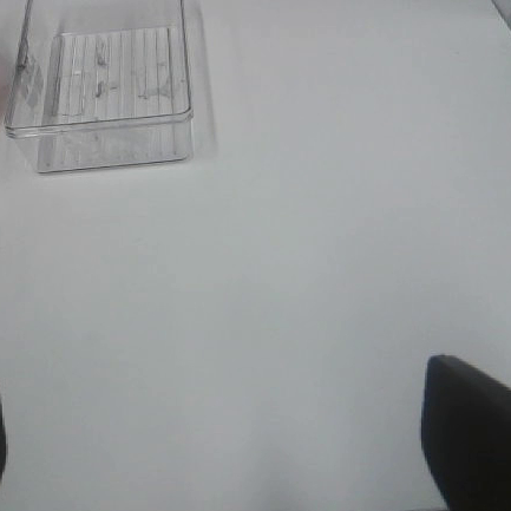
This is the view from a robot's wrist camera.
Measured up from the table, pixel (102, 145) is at 25 millimetres.
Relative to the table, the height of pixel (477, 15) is 0 millimetres.
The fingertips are 211 millimetres off the table.
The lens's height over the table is 328 millimetres.
